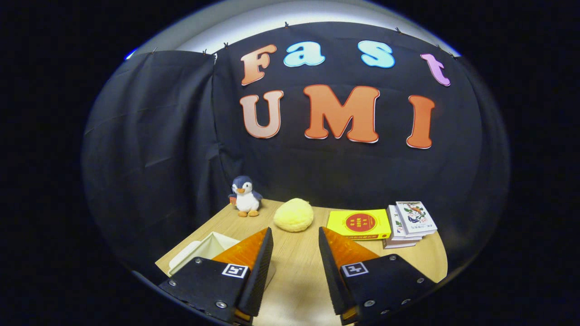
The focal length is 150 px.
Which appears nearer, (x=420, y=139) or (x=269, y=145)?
(x=420, y=139)

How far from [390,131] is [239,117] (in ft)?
2.995

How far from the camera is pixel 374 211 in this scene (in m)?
0.581

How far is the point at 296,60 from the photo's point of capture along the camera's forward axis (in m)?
0.616

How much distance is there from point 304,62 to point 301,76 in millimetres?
108

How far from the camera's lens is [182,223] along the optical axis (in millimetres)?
818

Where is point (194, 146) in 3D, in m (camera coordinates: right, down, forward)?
(-0.734, -0.187, 0.895)

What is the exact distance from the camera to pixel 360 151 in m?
0.678

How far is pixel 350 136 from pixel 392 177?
13.02 inches

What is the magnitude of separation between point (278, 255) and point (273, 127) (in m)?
0.739

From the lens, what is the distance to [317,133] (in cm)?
73.5

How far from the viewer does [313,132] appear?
2.438ft

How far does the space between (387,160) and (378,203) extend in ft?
0.935

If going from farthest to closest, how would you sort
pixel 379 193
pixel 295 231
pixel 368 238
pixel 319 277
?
1. pixel 379 193
2. pixel 295 231
3. pixel 368 238
4. pixel 319 277

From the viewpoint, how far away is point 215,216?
69.2 centimetres

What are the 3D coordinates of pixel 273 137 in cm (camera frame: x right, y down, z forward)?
(-12.9, -20.9, 85.0)

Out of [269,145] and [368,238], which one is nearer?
[368,238]

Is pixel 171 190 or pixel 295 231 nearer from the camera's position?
pixel 295 231

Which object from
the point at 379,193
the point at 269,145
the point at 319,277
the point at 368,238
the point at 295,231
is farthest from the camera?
the point at 269,145

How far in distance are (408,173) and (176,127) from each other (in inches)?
55.93

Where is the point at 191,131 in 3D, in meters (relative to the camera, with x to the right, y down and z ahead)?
(-0.738, -0.307, 0.849)

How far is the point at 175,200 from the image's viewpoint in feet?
2.561

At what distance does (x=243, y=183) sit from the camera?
671mm
